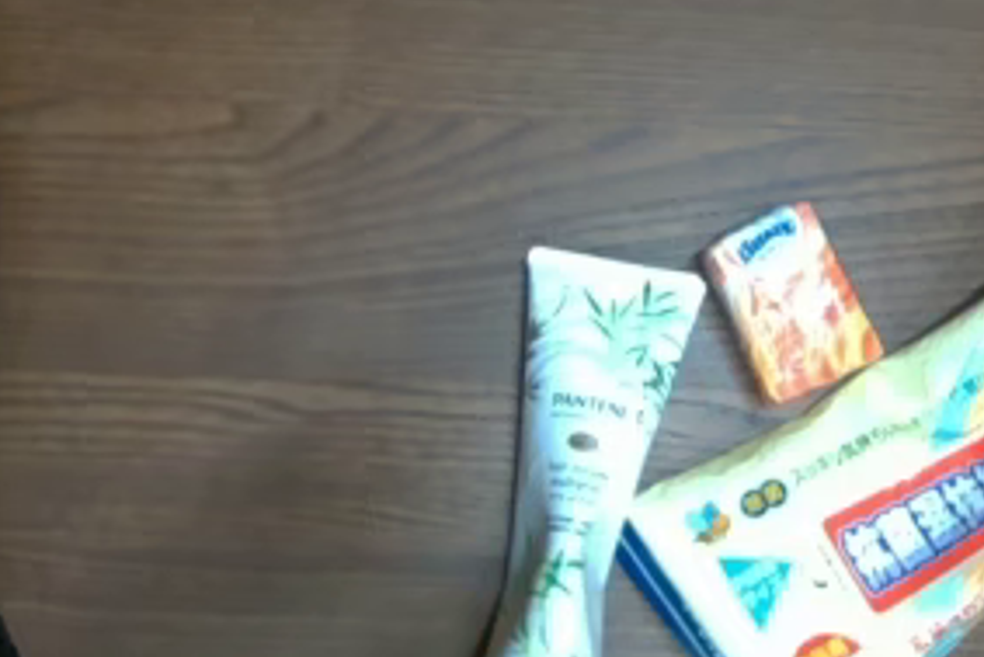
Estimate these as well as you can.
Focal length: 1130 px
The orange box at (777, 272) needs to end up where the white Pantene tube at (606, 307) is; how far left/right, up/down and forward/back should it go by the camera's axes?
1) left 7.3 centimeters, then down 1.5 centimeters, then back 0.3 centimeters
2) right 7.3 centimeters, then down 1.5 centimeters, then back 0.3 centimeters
1

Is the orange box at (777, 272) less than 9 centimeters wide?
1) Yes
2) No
1

